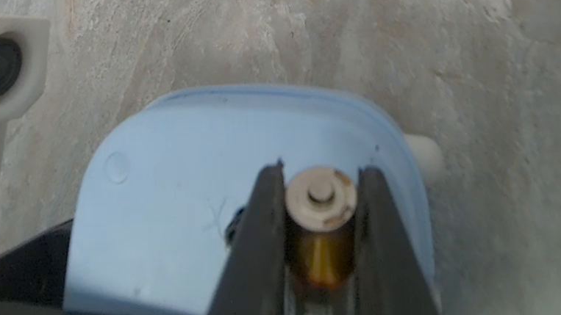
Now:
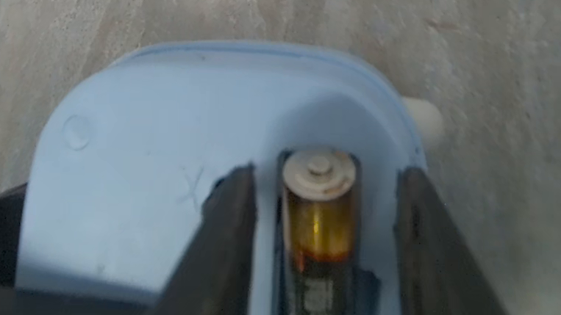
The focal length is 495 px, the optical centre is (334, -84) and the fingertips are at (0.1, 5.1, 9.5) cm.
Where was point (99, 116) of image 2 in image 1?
[136, 153]
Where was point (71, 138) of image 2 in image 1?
[112, 173]
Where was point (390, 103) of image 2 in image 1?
[392, 140]
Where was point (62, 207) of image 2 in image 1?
[105, 236]
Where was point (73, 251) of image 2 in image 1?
[113, 276]
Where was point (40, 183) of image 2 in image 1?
[84, 217]
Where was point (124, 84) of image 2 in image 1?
[158, 124]
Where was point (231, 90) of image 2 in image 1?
[250, 129]
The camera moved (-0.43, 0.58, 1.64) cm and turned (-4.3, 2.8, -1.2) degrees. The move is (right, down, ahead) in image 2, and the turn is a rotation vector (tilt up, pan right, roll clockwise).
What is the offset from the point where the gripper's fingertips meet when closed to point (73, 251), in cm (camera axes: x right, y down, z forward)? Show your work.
Match in image 1: (113, 276)
Lens distortion: small, but non-square pixels can throw off triangulation
Depth ≈ 10.2 cm
Right of the camera ≈ -5.4 cm
Down from the camera ≈ 6.5 cm
Offset = (right, down, depth) - fingertips = (-5.4, 6.5, 10.2) - (0.1, 5.1, 9.5) = (-5.5, 1.4, 0.7) cm
Between the fingers? no
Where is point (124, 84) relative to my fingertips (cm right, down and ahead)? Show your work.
Match in image 1: (158, 124)
Lens distortion: small
Without the rotation = (158, 124) rotated by (4.3, -2.8, 1.2) degrees = (132, 81)
Shift in x = 132 - 124 = 8 px, too small to triangulate
Depth ≈ 10.4 cm
Right of the camera ≈ -4.4 cm
Down from the camera ≈ 3.3 cm
Offset = (right, down, depth) - fingertips = (-4.4, 3.3, 10.4) - (0.1, 5.1, 9.5) = (-4.5, -1.8, 0.9) cm
Between the fingers? no
